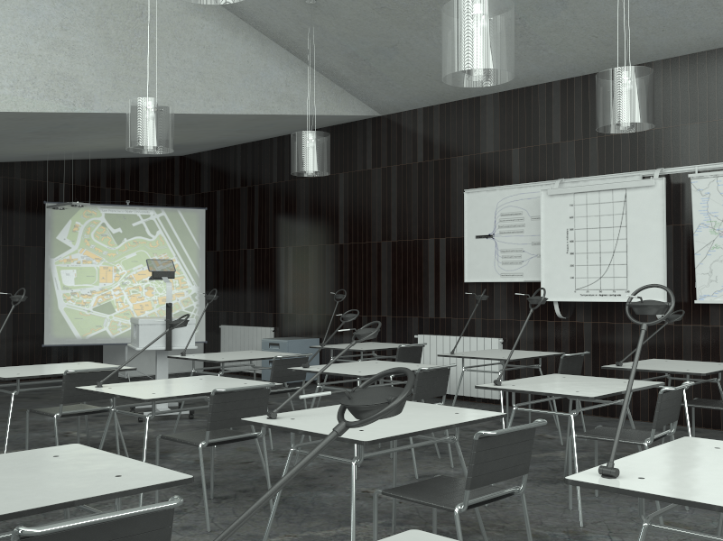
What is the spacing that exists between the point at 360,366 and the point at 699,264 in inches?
127

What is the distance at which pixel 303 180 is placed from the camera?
1032 centimetres

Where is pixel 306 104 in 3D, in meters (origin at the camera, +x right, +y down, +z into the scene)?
(-0.59, -1.78, 8.56)

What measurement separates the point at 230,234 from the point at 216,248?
38 centimetres

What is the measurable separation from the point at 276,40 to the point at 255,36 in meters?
0.24

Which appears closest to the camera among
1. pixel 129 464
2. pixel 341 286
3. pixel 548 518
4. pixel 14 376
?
pixel 129 464

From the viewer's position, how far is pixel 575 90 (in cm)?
782

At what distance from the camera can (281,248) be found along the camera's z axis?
10.6 metres

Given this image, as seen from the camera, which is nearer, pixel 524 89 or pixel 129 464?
pixel 129 464

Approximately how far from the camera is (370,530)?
12.9ft

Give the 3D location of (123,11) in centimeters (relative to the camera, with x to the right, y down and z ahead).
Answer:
(-209, -228, 698)

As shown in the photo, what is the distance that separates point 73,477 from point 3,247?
28.8ft

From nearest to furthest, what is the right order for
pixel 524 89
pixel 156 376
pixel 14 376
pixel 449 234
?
pixel 14 376
pixel 156 376
pixel 524 89
pixel 449 234

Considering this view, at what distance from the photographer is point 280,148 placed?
1066 centimetres

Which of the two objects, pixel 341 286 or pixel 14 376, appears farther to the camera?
pixel 341 286

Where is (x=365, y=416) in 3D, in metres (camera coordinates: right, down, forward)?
(0.01, 0.23, 1.28)

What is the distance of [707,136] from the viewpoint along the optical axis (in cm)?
696

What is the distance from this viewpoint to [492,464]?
2.86 metres

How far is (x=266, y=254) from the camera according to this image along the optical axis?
10.8 m

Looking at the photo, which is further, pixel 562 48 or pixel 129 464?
pixel 562 48

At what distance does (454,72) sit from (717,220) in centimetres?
359

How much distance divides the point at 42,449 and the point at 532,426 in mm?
1693

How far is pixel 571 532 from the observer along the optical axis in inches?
155
